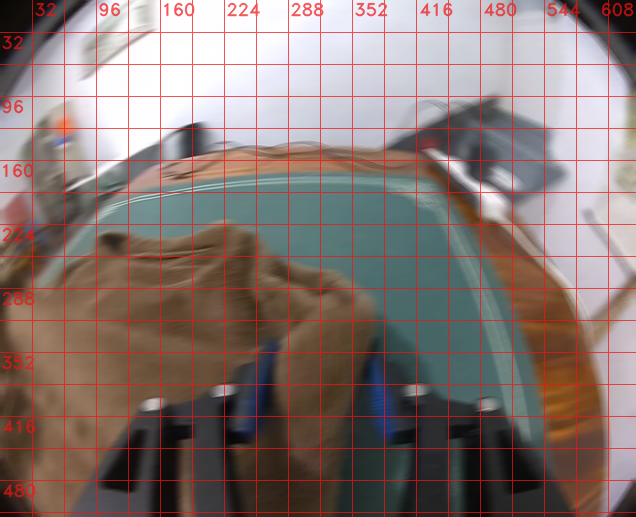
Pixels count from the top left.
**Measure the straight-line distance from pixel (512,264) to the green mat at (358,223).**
20.8 cm

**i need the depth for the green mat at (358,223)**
28.5 cm

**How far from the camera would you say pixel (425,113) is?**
143.6 cm

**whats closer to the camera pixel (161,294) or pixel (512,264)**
pixel (161,294)

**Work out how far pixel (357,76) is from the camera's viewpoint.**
129.5 cm

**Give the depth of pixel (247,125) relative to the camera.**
161.8 cm

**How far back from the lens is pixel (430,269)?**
23.0 cm

